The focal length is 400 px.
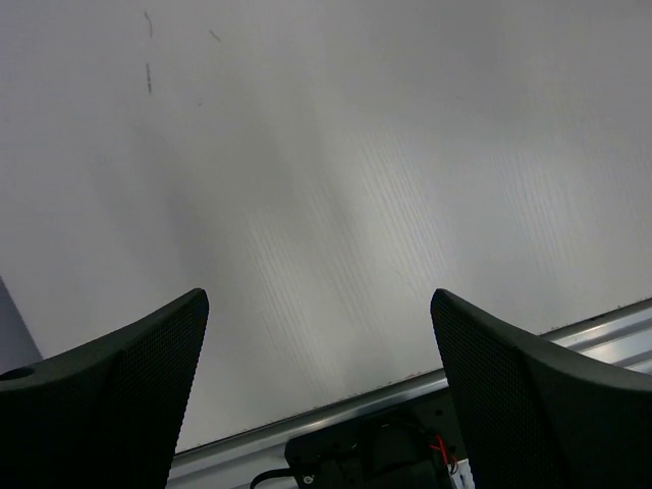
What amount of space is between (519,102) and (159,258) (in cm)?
33.3

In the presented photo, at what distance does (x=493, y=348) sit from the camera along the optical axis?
0.096 metres

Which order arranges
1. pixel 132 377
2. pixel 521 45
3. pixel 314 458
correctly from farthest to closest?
1. pixel 314 458
2. pixel 521 45
3. pixel 132 377

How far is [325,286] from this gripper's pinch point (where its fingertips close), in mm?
206

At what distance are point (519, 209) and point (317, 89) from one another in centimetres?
19.8

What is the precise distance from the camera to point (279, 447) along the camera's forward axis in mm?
383

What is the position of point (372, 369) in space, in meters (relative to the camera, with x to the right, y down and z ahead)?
(0.042, 0.113, 0.367)

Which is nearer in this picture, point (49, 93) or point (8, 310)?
point (49, 93)

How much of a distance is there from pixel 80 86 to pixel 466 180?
33.2 centimetres

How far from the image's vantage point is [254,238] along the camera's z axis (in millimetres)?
349

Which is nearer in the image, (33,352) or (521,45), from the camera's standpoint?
(521,45)

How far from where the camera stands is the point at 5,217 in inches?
13.84

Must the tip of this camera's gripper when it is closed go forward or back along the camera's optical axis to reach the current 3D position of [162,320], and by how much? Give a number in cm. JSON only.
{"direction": "back", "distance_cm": 4.2}

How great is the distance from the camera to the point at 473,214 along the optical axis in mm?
341

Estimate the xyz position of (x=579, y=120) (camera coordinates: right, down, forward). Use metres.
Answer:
(0.207, -0.104, 0.325)

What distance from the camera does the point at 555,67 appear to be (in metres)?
0.319

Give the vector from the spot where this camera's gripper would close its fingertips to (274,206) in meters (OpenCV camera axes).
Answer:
(-0.042, -0.053, 0.194)

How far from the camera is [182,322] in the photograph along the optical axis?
0.119 m

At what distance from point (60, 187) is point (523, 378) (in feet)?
1.272

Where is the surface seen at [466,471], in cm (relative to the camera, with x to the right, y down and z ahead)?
(4.0, 6.4, 11.4)

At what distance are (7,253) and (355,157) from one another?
12.72 inches

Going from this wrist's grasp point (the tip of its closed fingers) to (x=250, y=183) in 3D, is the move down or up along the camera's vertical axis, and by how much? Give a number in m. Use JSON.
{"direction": "up", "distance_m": 0.072}

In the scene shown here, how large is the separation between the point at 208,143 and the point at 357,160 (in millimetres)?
126

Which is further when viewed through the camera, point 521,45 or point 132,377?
point 521,45

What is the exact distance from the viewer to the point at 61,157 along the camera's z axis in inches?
13.43

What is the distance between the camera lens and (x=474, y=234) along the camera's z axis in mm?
344

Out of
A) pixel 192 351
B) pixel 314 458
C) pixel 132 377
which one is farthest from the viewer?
pixel 314 458
